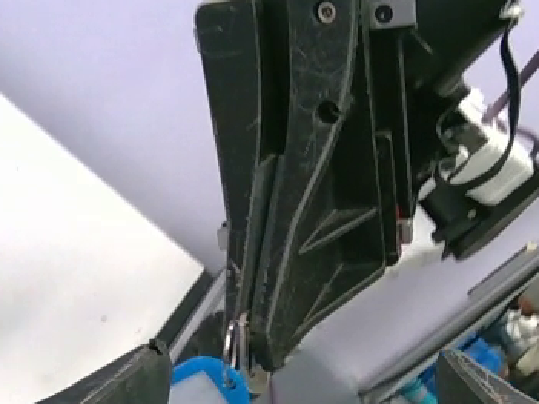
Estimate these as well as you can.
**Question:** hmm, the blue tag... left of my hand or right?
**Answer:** left

